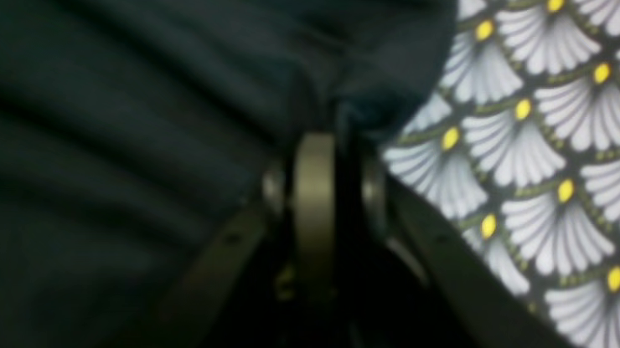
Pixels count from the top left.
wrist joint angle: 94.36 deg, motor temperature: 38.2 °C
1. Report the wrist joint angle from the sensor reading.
The wrist joint angle is 94.36 degrees.
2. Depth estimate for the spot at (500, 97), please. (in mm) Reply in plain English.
Depth: 140 millimetres.
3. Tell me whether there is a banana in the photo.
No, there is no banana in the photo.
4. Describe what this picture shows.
A close, blurry view shows dark folded fabric beside a surface patterned with white fan shapes and yellow dots, with a dark, out-of-focus gripper at the bottom.
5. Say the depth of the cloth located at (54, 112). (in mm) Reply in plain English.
Looks like 125 millimetres.
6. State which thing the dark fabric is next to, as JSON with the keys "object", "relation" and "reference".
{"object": "dark fabric", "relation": "next to", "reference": "surface with a white fan pattern"}
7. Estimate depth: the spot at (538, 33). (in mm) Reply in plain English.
146 millimetres.
